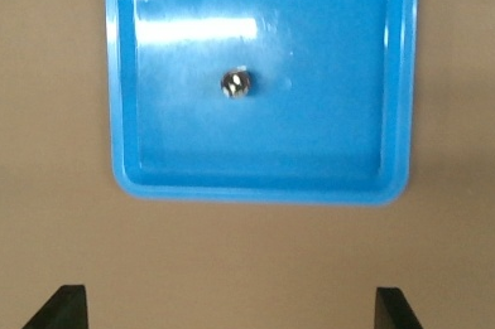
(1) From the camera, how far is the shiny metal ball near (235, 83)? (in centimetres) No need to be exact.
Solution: 51 cm
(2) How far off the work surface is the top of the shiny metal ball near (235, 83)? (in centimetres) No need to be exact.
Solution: 5 cm
